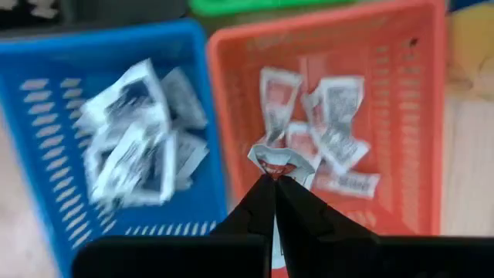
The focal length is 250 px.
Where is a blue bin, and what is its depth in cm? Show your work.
Pixel: (91, 56)
Endpoints: (22, 160), (217, 134)
Apparent size = sqrt((217 - 22)^2 + (160 - 134)^2) = 197 px
True size ≈ 11.1 cm
Depth = focal length * true size / apparent size = 250 * 11.1 / 197 = 14.1 cm
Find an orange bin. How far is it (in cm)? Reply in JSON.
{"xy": [376, 41], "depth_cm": 15.8}
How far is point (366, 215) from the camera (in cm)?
18.4
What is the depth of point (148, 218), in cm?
20.4
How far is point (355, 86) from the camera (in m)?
0.170
